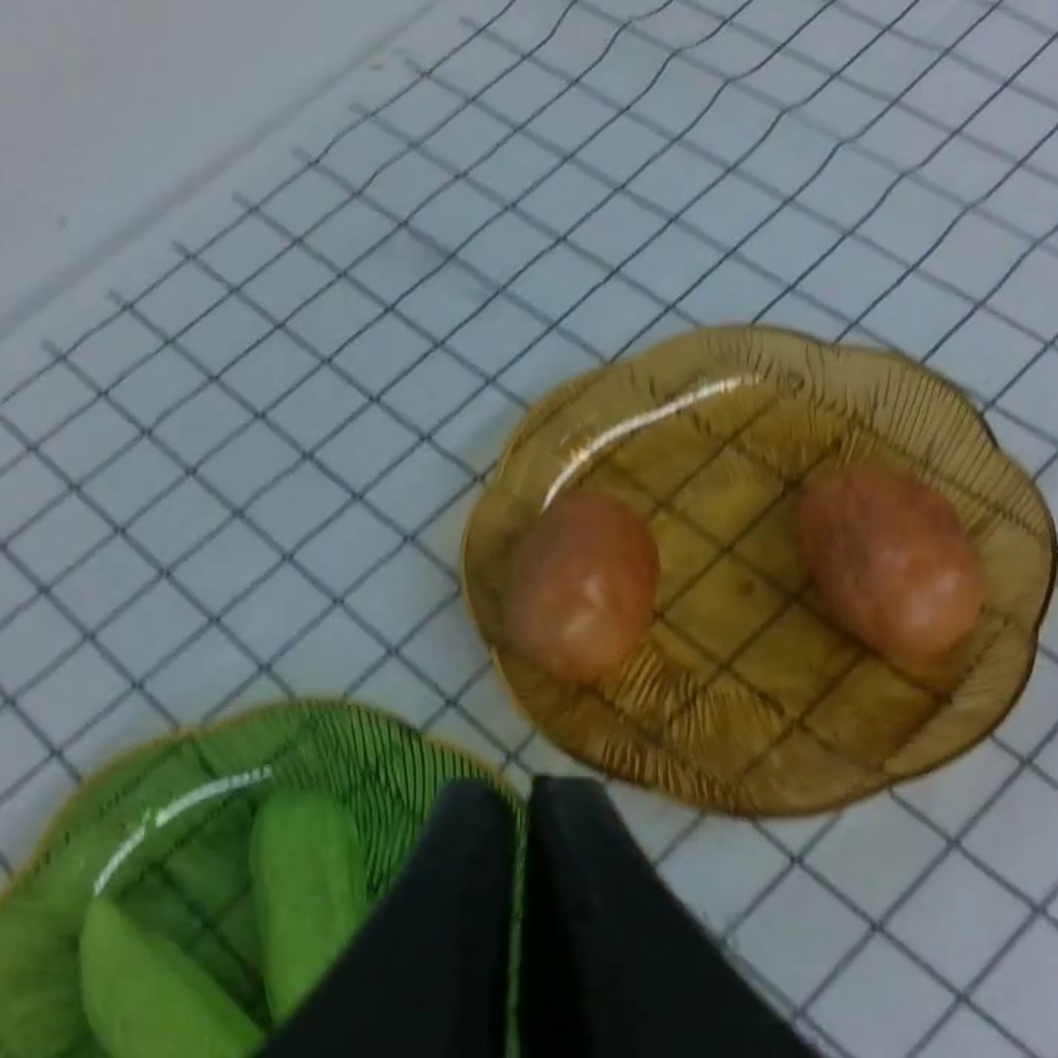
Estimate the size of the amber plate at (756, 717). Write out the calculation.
Actual span ≈ 24.8 cm
Edge pixels: (483, 496), (1035, 643)
Span in the image = √((1035 − 483)² + (643 − 496)²) = 571 px
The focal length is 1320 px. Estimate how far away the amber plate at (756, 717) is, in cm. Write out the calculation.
Depth = focal length × actual span ÷ span in the image = 1320 × 24.8 ÷ 571 = 57.3 cm
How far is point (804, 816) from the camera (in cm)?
51.7
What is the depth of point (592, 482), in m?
0.644
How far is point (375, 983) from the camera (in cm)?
8.1
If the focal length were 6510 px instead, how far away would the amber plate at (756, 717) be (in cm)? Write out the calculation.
Depth = focal length × actual span ÷ span in the image = 6510 × 24.8 ÷ 571 = 282.7 cm
